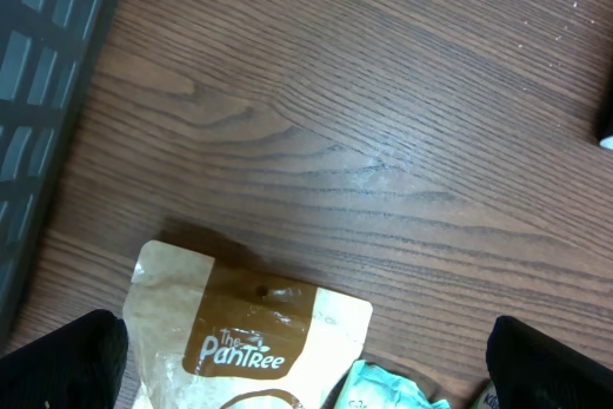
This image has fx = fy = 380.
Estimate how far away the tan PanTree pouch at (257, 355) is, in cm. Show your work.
Actual span ≈ 14.1 cm
Opposite edges: (124, 318), (339, 379)
Apparent span = √((339 - 124)² + (379 - 318)²) = 223 px
Depth = focal length · actual span / apparent span = 380 · 14.1 / 223 = 24.0 cm
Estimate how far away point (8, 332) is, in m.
0.250
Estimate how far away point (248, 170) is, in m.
0.250
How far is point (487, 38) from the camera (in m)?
0.251
